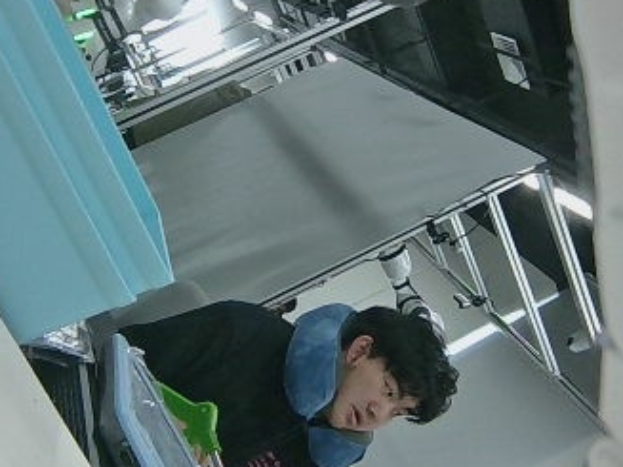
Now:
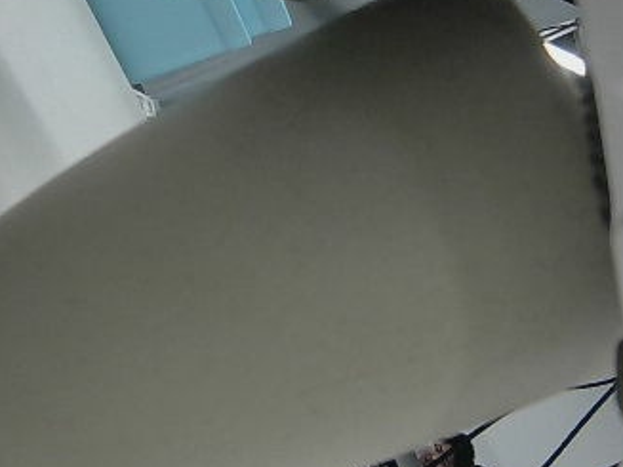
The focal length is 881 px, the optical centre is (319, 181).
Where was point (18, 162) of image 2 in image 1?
out of view
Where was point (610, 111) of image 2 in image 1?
on the gripper
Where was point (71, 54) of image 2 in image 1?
out of view
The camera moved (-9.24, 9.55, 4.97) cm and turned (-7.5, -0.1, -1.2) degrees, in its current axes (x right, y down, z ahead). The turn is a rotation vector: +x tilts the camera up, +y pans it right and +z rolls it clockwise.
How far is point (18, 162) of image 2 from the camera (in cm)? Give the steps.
Same point in image 1: out of view, so can't triangulate
Depth by eye ≈ 24.7 cm
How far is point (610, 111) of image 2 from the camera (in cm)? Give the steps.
Same point in image 1: it moves with the camera, so can't triangulate
Depth by eye ≈ 8.2 cm
